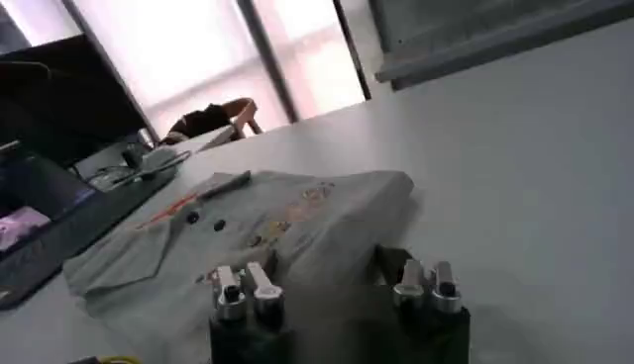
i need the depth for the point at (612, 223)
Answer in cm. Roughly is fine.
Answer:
17 cm.
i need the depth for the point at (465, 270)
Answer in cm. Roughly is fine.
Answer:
19 cm.
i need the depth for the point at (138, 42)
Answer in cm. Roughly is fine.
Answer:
212 cm.
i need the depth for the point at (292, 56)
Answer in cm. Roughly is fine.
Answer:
179 cm.
